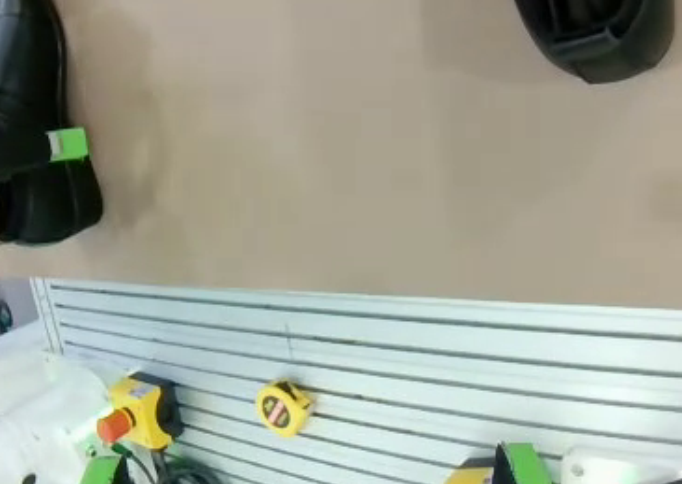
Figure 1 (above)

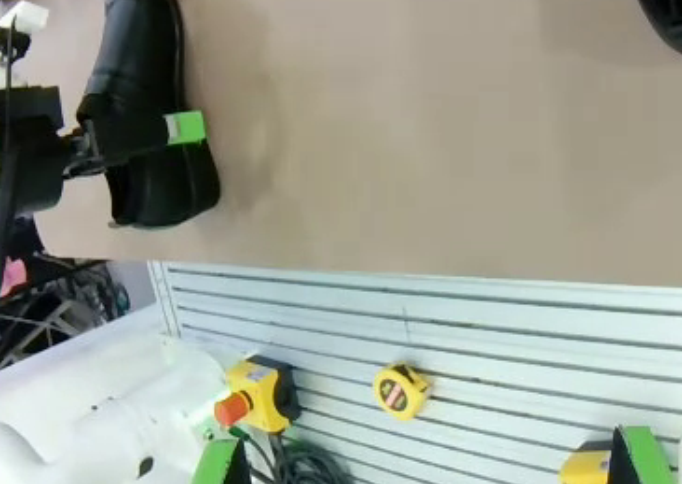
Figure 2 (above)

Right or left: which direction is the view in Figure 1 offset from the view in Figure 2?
right
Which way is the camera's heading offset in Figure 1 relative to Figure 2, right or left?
right
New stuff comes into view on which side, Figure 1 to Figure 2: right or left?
left
